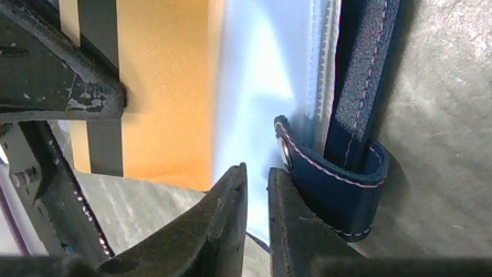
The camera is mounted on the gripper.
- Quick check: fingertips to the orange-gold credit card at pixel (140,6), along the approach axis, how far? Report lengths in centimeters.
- around 4.3 centimeters
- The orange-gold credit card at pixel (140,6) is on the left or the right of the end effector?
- left
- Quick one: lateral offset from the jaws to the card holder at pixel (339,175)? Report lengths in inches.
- right by 0.9 inches
